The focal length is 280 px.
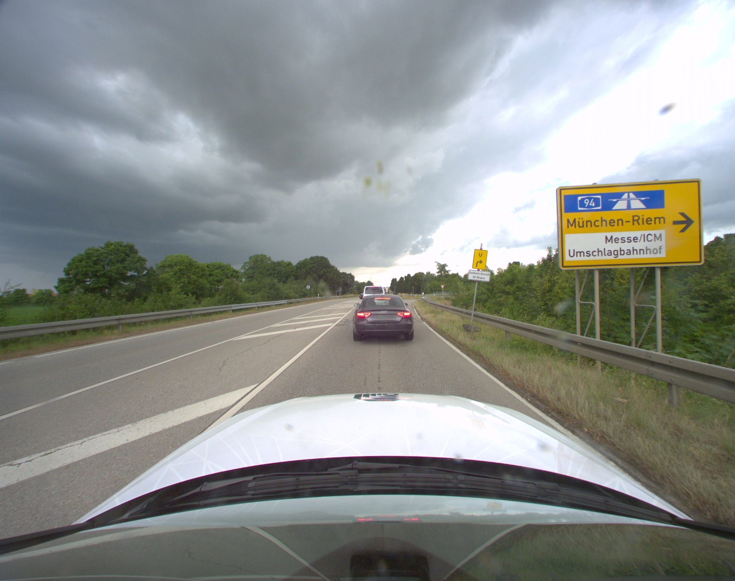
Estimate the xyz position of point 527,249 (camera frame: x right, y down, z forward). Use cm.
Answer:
(304, -76, 540)

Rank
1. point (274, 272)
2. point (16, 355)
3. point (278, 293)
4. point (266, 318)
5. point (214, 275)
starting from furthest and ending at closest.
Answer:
point (274, 272)
point (214, 275)
point (278, 293)
point (266, 318)
point (16, 355)

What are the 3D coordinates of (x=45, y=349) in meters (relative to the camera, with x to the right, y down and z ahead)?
(-8.74, 1.61, 7.34)

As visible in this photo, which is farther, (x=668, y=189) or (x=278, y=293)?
(x=278, y=293)

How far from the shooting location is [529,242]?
5.38 meters

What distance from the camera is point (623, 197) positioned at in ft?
16.2

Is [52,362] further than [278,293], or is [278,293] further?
[278,293]

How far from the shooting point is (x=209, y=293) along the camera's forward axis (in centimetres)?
5638

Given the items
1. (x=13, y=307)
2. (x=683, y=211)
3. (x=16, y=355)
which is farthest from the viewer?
(x=13, y=307)

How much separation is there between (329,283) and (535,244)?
71901 mm

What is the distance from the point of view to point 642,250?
16.2ft

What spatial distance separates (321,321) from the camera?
14083 mm

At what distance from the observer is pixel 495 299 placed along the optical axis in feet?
103

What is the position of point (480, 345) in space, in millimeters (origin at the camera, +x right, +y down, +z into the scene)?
(2569, 1317, 6541)

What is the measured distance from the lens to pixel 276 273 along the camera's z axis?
66.9 metres

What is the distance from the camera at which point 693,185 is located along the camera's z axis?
16.0 feet

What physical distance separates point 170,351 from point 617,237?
1029 cm

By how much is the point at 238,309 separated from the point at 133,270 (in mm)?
26460

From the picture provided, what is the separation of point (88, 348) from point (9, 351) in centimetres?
143

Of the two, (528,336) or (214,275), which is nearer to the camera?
(528,336)

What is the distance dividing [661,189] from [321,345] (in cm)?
786

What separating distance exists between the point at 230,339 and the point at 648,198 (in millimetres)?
10752

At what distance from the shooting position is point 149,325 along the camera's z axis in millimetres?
13022
